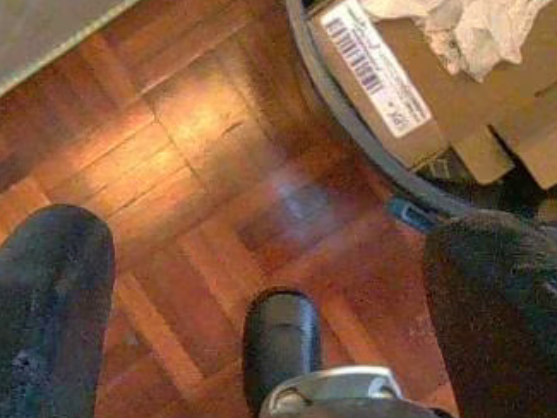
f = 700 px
The straight-line distance between the surface at (480,245) and the surface at (436,180) is 36.7 cm.
Relative to the camera, the surface at (225,230) sits at a depth of 63.2 cm.
The depth of the surface at (429,83) is 46.2 cm.
The straight-line distance between the surface at (389,101) and the surface at (295,283) is 23.8 cm.
The surface at (389,101) and the surface at (295,283) differ in depth, and the closer of them is the surface at (389,101).
